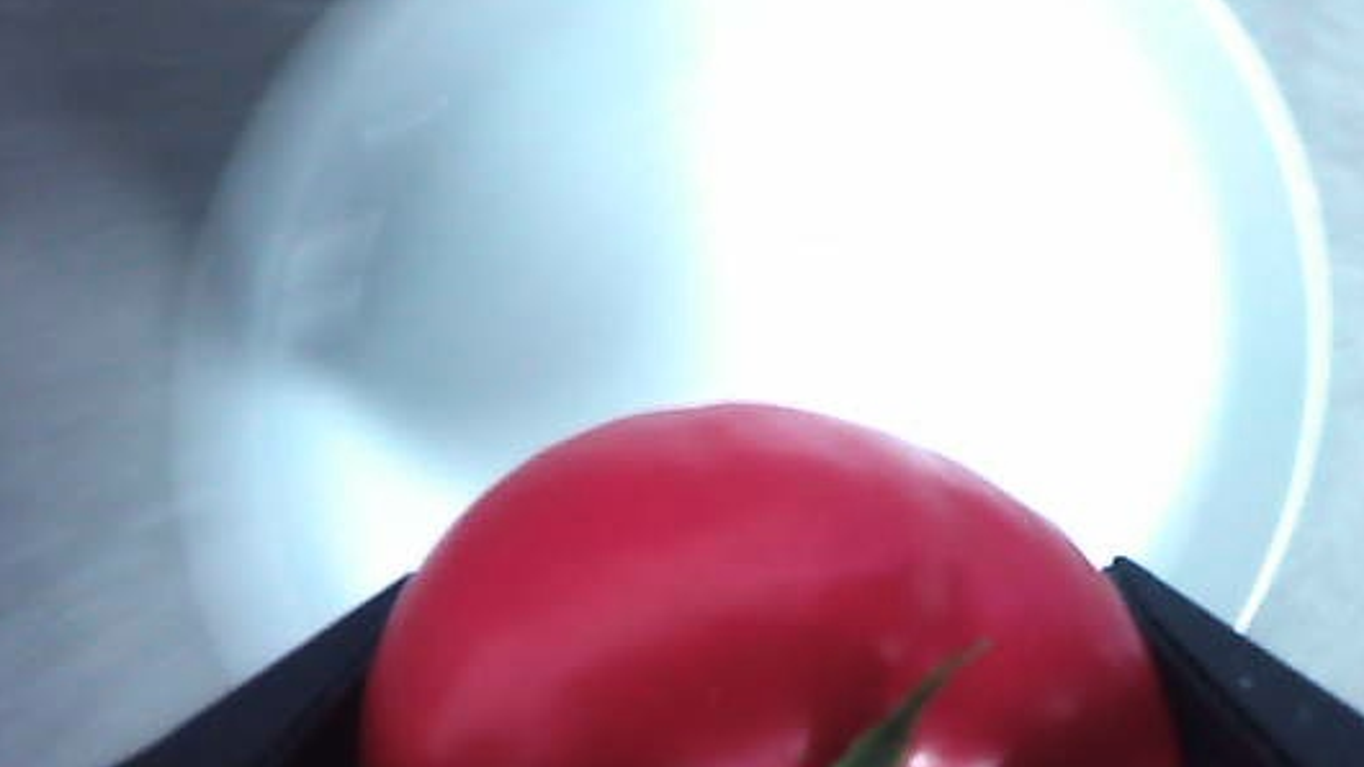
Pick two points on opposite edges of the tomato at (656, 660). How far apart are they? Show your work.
Actual size ~ 6.1 cm
Opposite edges: (365, 704), (1116, 592)
Size in pixels = sqrt((1116 - 365)**2 + (704 - 592)**2) = 759 px
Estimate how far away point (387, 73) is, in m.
0.180
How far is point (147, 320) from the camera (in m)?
0.186
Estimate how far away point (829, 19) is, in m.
0.199
